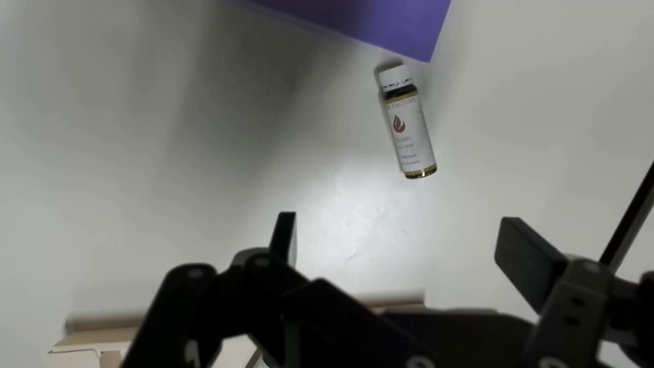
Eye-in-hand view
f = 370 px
> From this photo, how wide is the plain white label? Report lengths in centimetres. Round it.
2 centimetres
> If you measured the plain white label with a tape, what would you get along its longest side? Report lengths in centimetres. Round it.
5 centimetres
> the depth at the plain white label? Report lengths in centimetres. Round it.
26 centimetres
